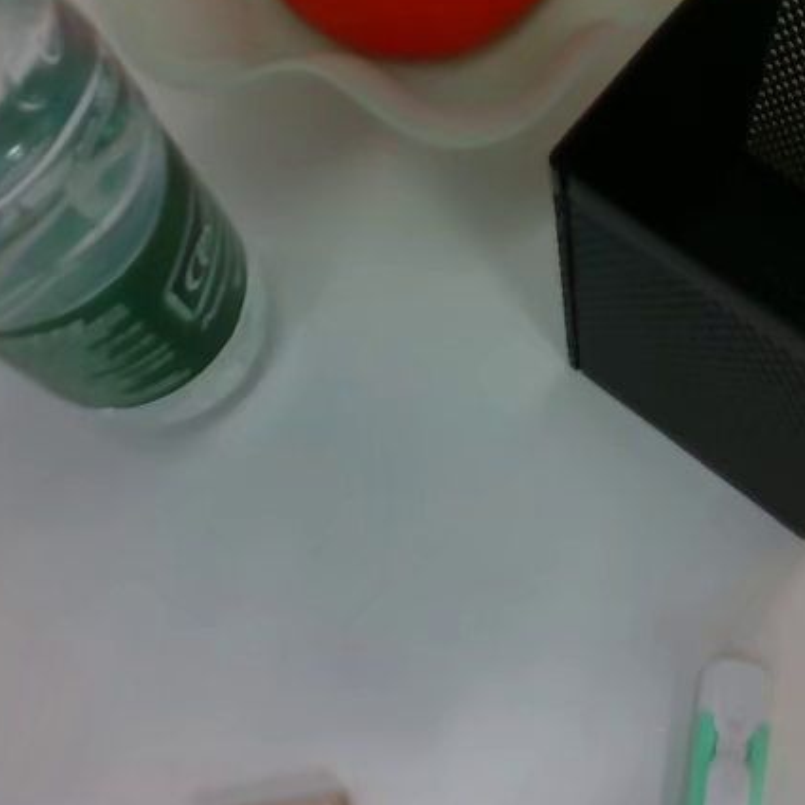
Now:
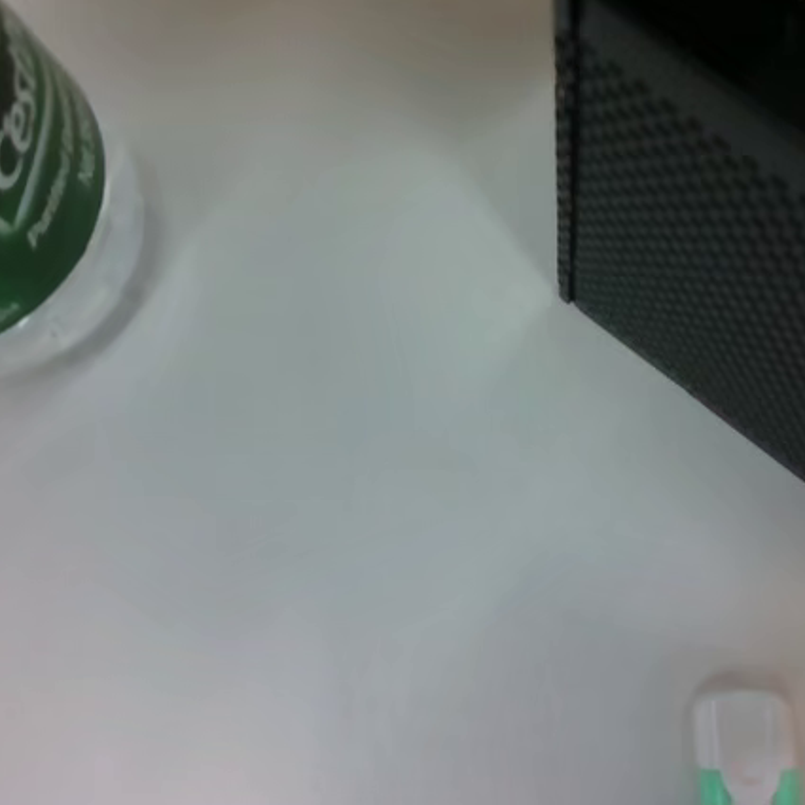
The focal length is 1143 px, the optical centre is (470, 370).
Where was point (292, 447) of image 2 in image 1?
[373, 478]
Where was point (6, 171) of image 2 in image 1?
[195, 278]
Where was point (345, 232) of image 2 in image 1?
[411, 321]
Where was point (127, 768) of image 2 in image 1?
[253, 711]
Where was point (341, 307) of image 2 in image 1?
[409, 376]
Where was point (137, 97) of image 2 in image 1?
[258, 225]
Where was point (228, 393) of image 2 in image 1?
[325, 438]
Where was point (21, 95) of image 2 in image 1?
[205, 228]
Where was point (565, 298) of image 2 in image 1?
[573, 366]
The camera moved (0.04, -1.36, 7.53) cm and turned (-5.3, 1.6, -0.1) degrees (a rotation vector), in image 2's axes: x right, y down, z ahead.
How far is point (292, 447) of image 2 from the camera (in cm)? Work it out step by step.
Match in image 1: (373, 478)
Lens distortion: small
With the camera's turn undone = (373, 478) rotated by (5.3, -1.6, 0.1) degrees = (341, 372)
Disparity in y = 372 - 447 = -75 px
Pixels from centre = 372 - 370 = 2 px
Depth = (focal length * move down - pixels from centre * move ahead) / disparity = (1143 * (-1.36) - 2 * 7.53) / (-75) = (-1554.48 - 15.06) / (-75) = -1569.54 / (-75) = 20.9 cm
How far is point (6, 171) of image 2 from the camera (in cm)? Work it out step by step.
Match in image 1: (195, 278)
Lens distortion: small
With the camera's turn undone = (195, 278) rotated by (5.3, -1.6, 0.1) degrees = (158, 169)
Disparity in x = 158 - 6 = 152 px
Pixels from centre = 158 - 470 = -312 px
Depth = (focal length * move right - pixels from centre * move ahead) / disparity = (1143 * 0.04 - (-312) * 7.53) / 152 = (45.72 - (-2349.36)) / 152 = 2395.08 / 152 = 15.8 cm
